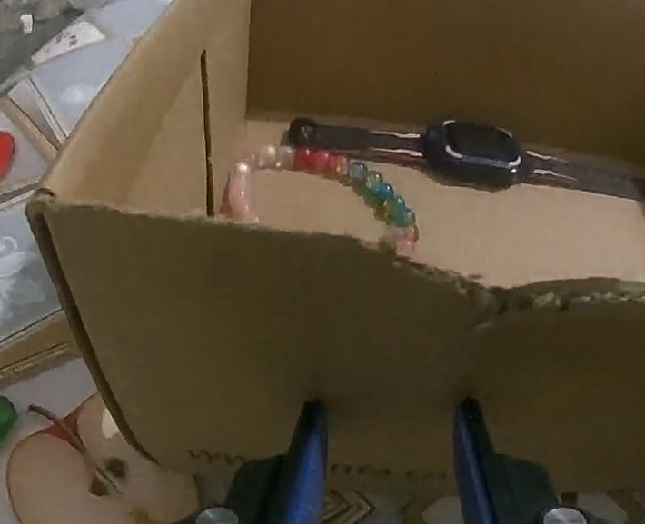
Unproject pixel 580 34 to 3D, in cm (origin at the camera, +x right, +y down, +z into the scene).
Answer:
(13.2, -12.2, 25.3)

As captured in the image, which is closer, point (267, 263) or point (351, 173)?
point (267, 263)

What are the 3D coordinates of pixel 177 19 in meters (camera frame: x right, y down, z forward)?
(-0.045, -0.072, 0.152)

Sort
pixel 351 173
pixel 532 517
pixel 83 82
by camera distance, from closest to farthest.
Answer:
pixel 532 517 → pixel 351 173 → pixel 83 82

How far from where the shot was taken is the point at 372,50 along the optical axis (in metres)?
0.277

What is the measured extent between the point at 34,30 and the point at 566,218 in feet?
5.393

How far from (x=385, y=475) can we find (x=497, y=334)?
2.75 inches

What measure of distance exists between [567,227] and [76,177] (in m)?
0.239

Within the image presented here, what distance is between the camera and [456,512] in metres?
0.168

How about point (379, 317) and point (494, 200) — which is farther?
point (494, 200)

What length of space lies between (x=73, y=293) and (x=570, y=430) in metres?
0.119

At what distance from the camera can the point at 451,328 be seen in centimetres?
9.7

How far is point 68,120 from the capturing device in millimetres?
296

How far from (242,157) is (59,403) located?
0.148 m

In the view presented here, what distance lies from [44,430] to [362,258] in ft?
0.492

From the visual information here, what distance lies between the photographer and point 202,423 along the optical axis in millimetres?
133

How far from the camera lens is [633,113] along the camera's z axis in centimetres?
28.0

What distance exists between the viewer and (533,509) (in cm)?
7.9

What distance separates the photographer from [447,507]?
6.67 inches

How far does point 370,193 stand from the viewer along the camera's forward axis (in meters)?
0.265

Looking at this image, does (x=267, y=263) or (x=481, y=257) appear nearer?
(x=267, y=263)

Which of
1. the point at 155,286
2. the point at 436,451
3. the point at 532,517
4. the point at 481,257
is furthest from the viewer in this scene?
the point at 481,257

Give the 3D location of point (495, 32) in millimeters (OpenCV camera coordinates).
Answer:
(86, -120, 260)
